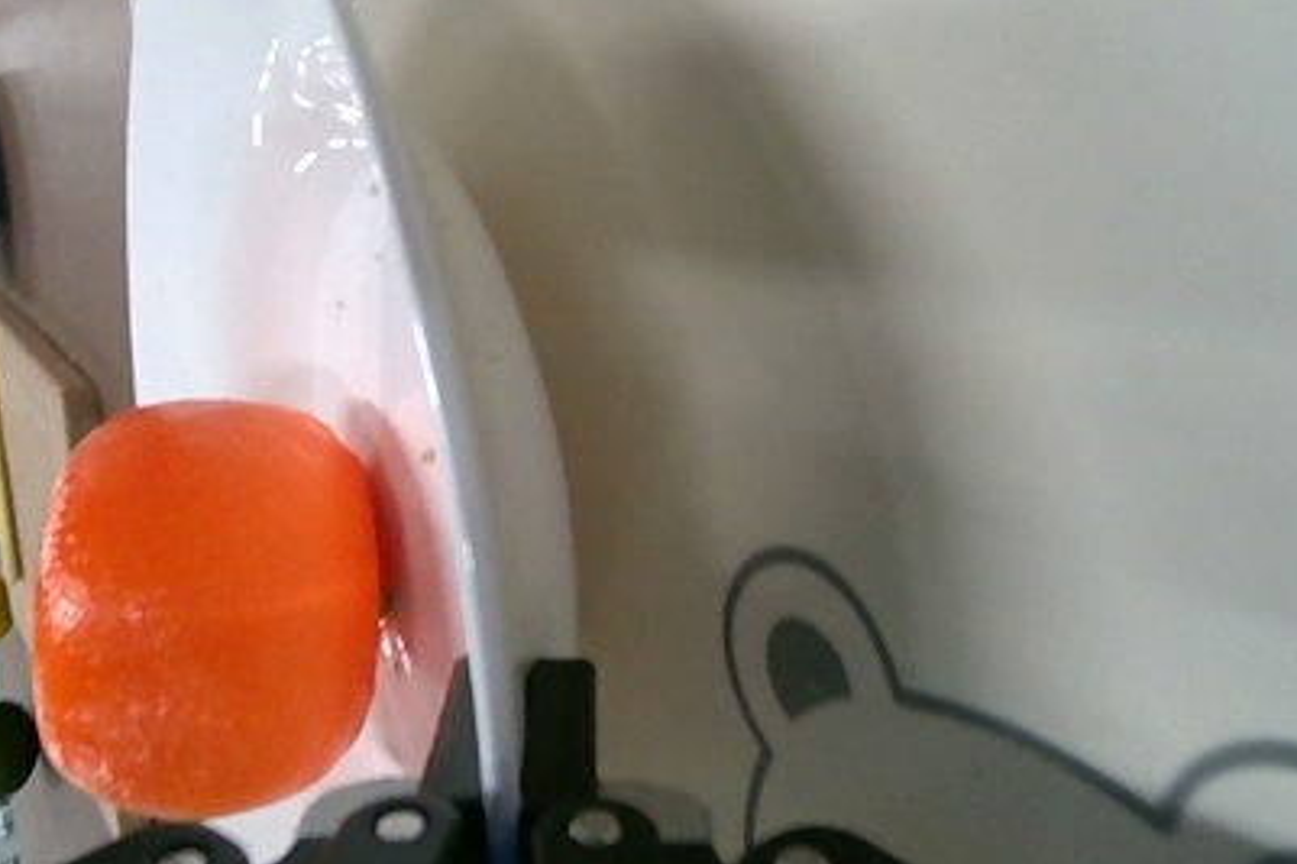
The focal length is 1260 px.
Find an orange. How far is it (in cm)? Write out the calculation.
Location: (208, 542)
Edge pixels: (33, 609), (380, 609)
Span in pixels = 380 - 33 = 347 px
Actual span ~ 5.6 cm
Distance = focal length * actual span / span in pixels = 1260 * 5.6 / 347 = 20.3 cm
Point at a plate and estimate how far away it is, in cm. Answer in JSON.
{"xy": [308, 260], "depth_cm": 25.7}
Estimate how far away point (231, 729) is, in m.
0.20
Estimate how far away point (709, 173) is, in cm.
16.7
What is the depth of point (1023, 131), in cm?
12.4
